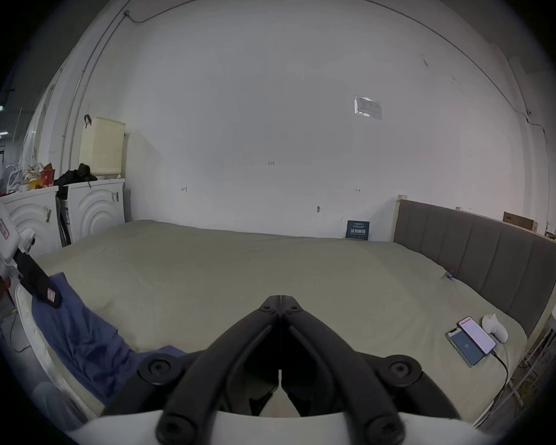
<question>Give me the depth of the spot at <380, 228>. Answer in mm. Number only.</question>
<answer>1156</answer>
<question>Distance of the spot at <146, 293> from camera < 300 mm? Answer yes or no.</question>
<answer>No</answer>
<question>I need the actual distance from the spot at <380, 228> to the spot at <365, 130>, not the on-screen one. Answer in mm. Number only.</question>
<answer>719</answer>
<question>For this image, determine the depth of the spot at <170, 226>. Answer in mm. Number only.</question>
<answer>1119</answer>
<question>If I drew a straight line from the spot at <244, 329> to the spot at <146, 293>, how long would it be, in mm? Number only.</question>
<answer>525</answer>
